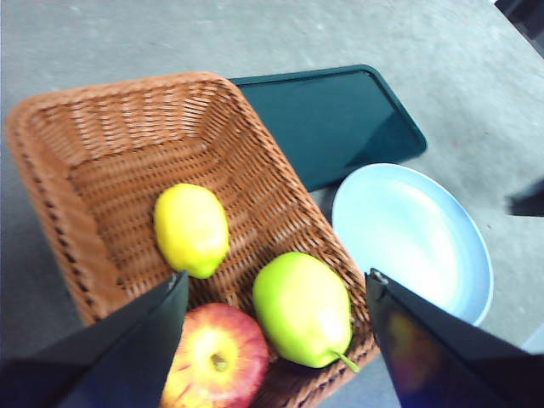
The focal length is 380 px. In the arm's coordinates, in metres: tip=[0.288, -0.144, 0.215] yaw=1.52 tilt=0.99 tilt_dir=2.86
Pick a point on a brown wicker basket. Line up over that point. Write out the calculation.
Brown wicker basket: at (97, 149)
Where the gripper would land: (190, 383)
Error right in the image ≈ -0.107 m
Error up in the image ≈ 0.181 m
Image right, in the arm's axes = (cos(yaw), sin(yaw)) = (cos(1.52), sin(1.52)) = (0.051, 0.999)
Image up, in the arm's axes = (-sin(yaw), cos(yaw)) = (-0.999, 0.051)
Move = error right · image right + error up · image up = -0.107 · (0.051, 0.999) + 0.181 · (-0.999, 0.051) = (-0.186, -0.098) m
Goal = tip + move = (0.288, -0.144) + (-0.186, -0.098) = (0.102, -0.242) m
Length of the move = √((-0.186)² + (-0.098)²) = 0.210 m
Already lined up (within 0.02 m)? 0.210 ≥ 0.02, so no
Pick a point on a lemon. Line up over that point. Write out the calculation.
Lemon: at (191, 225)
Where the gripper would land: (190, 383)
Error right in the image ≈ -0.021 m
Error up in the image ≈ 0.096 m
Image right, in the arm's axes = (cos(yaw), sin(yaw)) = (cos(1.52), sin(1.52)) = (0.051, 0.999)
Image up, in the arm's axes = (-sin(yaw), cos(yaw)) = (-0.999, 0.051)
Move = error right · image right + error up · image up = -0.021 · (0.051, 0.999) + 0.096 · (-0.999, 0.051) = (-0.097, -0.016) m
Goal = tip + move = (0.288, -0.144) + (-0.097, -0.016) = (0.191, -0.160) m
Length of the move = √((-0.097)² + (-0.016)²) = 0.098 m
Already lined up (within 0.02 m)? 0.098 ≥ 0.02, so no
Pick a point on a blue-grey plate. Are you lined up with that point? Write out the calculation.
Blue-grey plate: at (401, 225)
Where the gripper would land: (190, 383)
Error right in the image ≈ 0.225 m
Error up in the image ≈ 0.182 m
Image right, in the arm's axes = (cos(yaw), sin(yaw)) = (cos(1.52), sin(1.52)) = (0.051, 0.999)
Image up, in the arm's axes = (-sin(yaw), cos(yaw)) = (-0.999, 0.051)
Move = error right · image right + error up · image up = 0.225 · (0.051, 0.999) + 0.182 · (-0.999, 0.051) = (-0.170, 0.234) m
Goal = tip + move = (0.288, -0.144) + (-0.170, 0.234) = (0.118, 0.090) m
Length of the move = √((-0.170)² + 0.234²) = 0.289 m
Lined up (within 0.02 m)? 0.289 ≥ 0.02, so no
